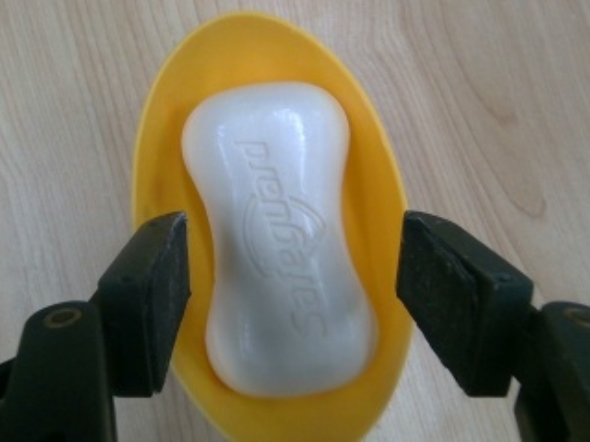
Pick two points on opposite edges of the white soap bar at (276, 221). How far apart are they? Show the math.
Actual size ≈ 9.0 cm
Edges: (259, 85), (298, 395)
Size in pixels = sqrt((298 - 259)^2 + (395 - 85)^2) = 312 px
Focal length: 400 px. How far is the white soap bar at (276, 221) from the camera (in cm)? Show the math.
Distance = focal length * actual size / size in pixels = 400 * 9.0 / 312 = 11.5 cm
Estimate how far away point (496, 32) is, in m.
0.176
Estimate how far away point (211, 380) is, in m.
0.102
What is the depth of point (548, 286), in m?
0.164
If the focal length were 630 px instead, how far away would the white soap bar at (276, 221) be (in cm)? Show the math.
Distance = focal length * actual size / size in pixels = 630 * 9.0 / 312 = 18.2 cm
